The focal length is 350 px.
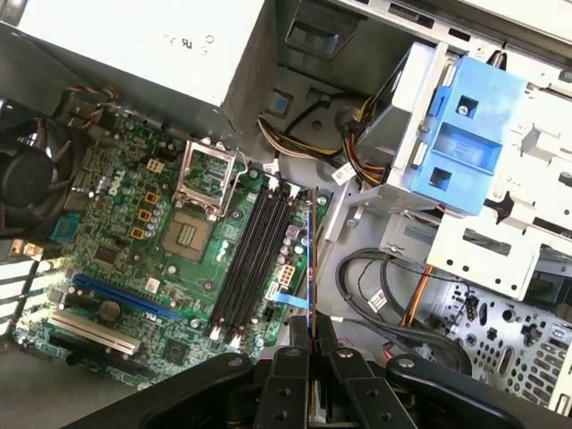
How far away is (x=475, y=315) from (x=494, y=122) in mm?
187

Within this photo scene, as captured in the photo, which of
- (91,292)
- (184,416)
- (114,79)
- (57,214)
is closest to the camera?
(184,416)

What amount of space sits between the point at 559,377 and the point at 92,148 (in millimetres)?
411

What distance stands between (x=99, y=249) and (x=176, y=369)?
0.14 metres

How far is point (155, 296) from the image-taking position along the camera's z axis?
0.34 m

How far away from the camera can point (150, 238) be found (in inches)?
13.53

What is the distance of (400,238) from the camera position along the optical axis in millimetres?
304

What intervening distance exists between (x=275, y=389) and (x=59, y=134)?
0.860 feet

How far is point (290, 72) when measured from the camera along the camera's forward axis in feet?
1.17

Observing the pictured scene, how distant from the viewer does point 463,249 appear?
20.2 centimetres

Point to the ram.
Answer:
[312,259]

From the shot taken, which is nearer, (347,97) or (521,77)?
(521,77)

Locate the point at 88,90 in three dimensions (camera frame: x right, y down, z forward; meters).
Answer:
(-0.159, -0.103, 0.282)

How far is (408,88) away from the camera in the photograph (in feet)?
0.67

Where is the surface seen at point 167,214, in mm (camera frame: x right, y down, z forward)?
(-116, -5, 344)

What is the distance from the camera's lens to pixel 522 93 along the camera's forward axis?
19.5 centimetres

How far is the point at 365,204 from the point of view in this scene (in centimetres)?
31.1

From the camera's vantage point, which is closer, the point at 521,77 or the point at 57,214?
the point at 521,77

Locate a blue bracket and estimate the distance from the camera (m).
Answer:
(465, 134), 0.197 m
